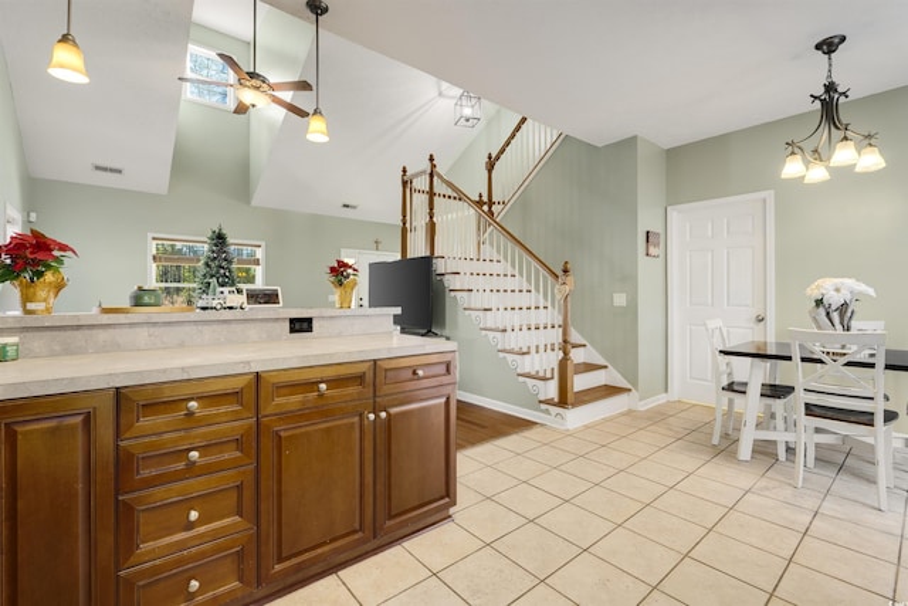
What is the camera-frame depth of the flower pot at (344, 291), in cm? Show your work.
Opposite edges: (349, 278), (349, 309)
Real size across the line of sight ≈ 19.8 cm
Size in the image = 309 − 278 = 31 px
Focal length ≈ 410 px
Depth = focal length × real size ÷ size in the image = 410 × 19.8 ÷ 31 = 261.9 cm
